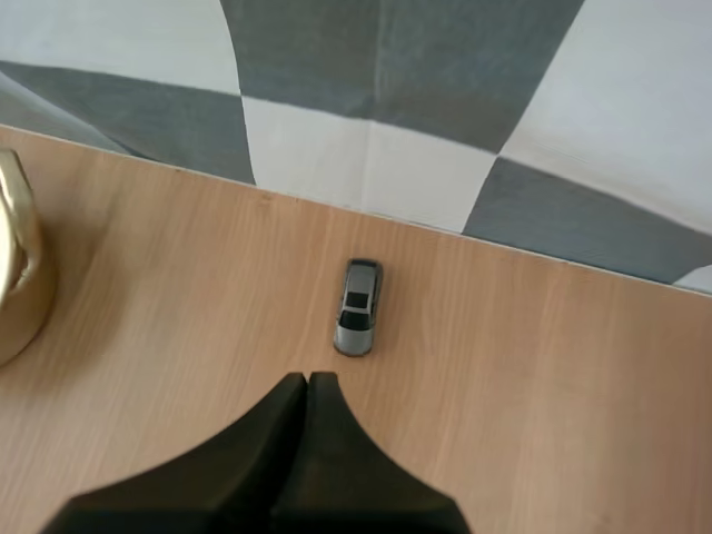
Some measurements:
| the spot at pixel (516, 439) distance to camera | 285 millimeters |
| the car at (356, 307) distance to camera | 280 millimeters |
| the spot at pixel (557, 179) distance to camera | 240 millimeters |
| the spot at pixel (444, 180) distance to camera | 275 millimeters |
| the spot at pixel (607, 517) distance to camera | 275 millimeters |
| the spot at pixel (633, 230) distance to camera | 258 millimeters |
